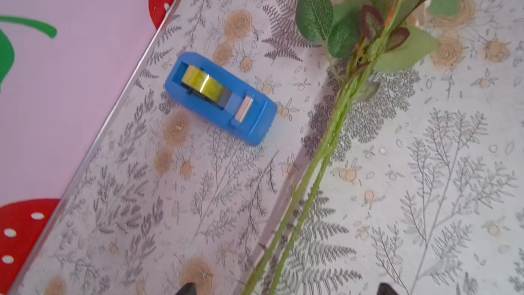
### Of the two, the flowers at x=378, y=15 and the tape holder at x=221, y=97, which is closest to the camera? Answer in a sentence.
Between the flowers at x=378, y=15 and the tape holder at x=221, y=97, the one more in the foreground is the flowers.

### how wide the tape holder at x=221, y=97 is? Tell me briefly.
In reality, the tape holder at x=221, y=97 is 5.1 cm wide.

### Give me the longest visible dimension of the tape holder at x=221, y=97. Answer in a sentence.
Tip to tip, the tape holder at x=221, y=97 measures about 11.9 cm.

